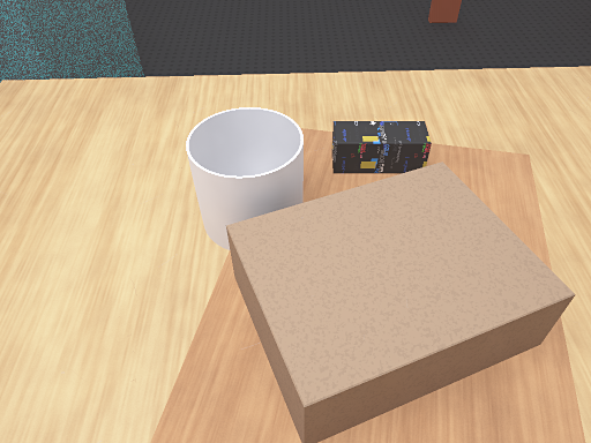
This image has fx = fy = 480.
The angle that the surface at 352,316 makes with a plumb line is 90°.
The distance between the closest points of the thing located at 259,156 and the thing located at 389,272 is 16 millimetres.
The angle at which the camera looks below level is 46°.
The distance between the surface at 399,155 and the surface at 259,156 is 132 millimetres.
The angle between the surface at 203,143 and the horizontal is 90°.
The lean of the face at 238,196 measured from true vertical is 0°.
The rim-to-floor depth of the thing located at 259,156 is 81 millimetres.
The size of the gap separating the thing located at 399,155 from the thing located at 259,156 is 48 millimetres.
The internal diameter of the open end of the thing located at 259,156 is 86 millimetres.
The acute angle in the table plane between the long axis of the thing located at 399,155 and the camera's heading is 88°.
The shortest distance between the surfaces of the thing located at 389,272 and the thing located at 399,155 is 56 millimetres.
